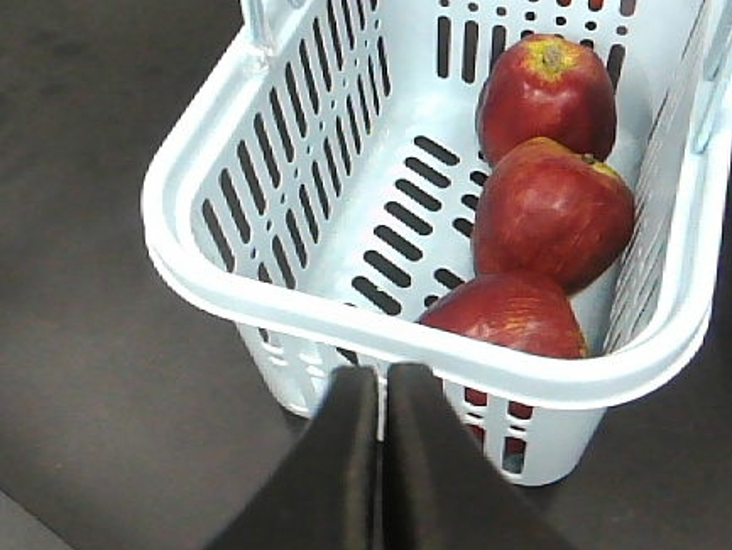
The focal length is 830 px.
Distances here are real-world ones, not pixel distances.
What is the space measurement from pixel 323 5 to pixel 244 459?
0.703 feet

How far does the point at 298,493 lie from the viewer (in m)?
0.084

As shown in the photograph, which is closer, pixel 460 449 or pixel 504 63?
pixel 460 449

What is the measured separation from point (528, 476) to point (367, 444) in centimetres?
28.4

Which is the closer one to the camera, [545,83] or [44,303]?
[545,83]

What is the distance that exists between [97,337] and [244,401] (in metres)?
0.088

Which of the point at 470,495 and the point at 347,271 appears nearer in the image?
the point at 470,495

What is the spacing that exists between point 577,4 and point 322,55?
0.456 feet

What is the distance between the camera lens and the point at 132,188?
0.502 meters

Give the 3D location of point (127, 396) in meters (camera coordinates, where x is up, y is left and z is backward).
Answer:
(-0.060, 0.118, -0.422)

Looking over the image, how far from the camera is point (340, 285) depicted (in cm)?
43.8

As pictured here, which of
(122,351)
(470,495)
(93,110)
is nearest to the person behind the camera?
(470,495)

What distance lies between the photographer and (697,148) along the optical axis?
295 mm

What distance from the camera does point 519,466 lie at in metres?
0.369

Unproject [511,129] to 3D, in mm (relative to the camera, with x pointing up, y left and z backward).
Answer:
(73, -73, -418)

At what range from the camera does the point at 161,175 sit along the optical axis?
30.1cm

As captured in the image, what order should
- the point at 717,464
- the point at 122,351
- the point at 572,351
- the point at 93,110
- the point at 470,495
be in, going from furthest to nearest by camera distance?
the point at 93,110, the point at 122,351, the point at 717,464, the point at 572,351, the point at 470,495

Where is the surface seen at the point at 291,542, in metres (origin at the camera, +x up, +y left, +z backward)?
(-0.023, 0.006, -0.075)

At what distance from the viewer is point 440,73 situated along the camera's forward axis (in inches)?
19.55

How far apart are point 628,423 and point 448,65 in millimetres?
223

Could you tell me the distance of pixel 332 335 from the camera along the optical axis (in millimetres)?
274

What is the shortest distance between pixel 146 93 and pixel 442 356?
365 mm

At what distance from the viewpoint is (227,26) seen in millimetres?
590
